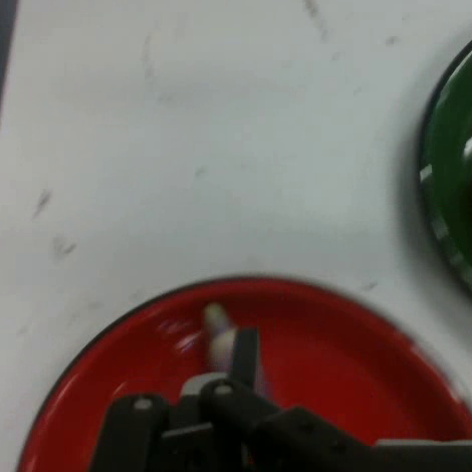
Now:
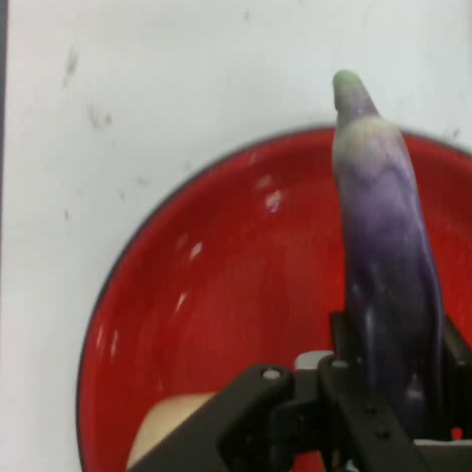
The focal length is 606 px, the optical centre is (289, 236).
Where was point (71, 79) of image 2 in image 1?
[44, 210]
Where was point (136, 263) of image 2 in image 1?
[73, 387]
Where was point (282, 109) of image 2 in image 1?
[224, 252]
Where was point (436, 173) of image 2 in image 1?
[344, 325]
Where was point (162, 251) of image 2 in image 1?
[99, 376]
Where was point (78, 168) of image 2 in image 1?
[39, 289]
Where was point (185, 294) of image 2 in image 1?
hidden
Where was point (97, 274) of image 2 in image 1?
[43, 390]
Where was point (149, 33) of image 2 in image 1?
[116, 175]
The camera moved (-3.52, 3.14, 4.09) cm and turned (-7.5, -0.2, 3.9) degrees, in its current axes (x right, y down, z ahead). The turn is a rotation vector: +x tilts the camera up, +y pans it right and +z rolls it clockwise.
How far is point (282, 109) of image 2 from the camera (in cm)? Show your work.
Same point in image 1: (224, 252)
Lens distortion: small
Corrected for the turn = (224, 252) rotated by (7.5, 0.2, -3.9) degrees = (224, 177)
Parallax in y = 177 − 109 = 68 px
Pixels from centre = 177 − 236 = -59 px
Depth = (focal length × move down − pixels from centre × move ahead) ÷ parallax = (606 × 3.14 − (-59) × 4.09) ÷ 68 = (1902.84 − (-241.31)) ÷ 68 = 2144.15 ÷ 68 = 31.5 cm
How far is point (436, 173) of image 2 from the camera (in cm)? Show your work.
Same point in image 1: (344, 325)
Lens distortion: small
Corrected for the turn = (344, 325) rotated by (7.5, 0.2, -3.9) degrees = (349, 241)
Parallax in x = 349 − 436 = -87 px
Pixels from centre = 349 − 289 = 60 px
Depth = (focal length × move right − pixels from centre × move ahead) ÷ parallax = (606 × (-3.52) − 60 × 4.09) ÷ (-87) = (-2133.12 − 245.4) ÷ (-87) = -2378.52 ÷ (-87) = 27.3 cm
